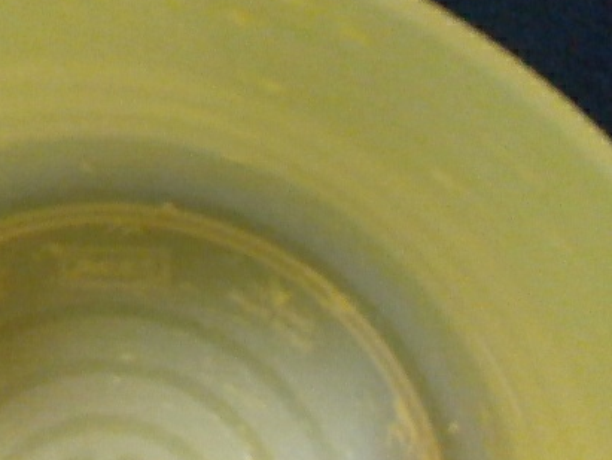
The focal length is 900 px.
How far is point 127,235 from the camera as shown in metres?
0.105

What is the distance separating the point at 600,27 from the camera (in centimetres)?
10.9

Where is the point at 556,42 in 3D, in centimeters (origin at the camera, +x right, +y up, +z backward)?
(2.9, 2.2, -10.9)

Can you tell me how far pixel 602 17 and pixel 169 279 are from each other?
5.9 centimetres

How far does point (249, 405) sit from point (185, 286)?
0.052ft

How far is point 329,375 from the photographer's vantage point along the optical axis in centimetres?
10.5

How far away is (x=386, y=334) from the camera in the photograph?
0.342 ft

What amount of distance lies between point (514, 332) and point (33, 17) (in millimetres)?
53

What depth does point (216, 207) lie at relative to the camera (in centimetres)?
10.4

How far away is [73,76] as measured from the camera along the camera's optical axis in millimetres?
86

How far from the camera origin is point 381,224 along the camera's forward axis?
0.306 ft

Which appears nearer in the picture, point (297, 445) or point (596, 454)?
point (596, 454)

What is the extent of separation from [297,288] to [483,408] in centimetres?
2.5

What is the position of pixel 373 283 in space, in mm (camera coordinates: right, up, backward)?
(8, -6, -102)

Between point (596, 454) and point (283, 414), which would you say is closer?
point (596, 454)

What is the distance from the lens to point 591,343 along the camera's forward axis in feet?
0.255

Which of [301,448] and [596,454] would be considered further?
[301,448]

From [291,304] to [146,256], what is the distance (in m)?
0.018

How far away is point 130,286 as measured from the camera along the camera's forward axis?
0.344 feet

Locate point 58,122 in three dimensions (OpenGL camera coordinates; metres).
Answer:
(-0.026, 0.011, -0.095)
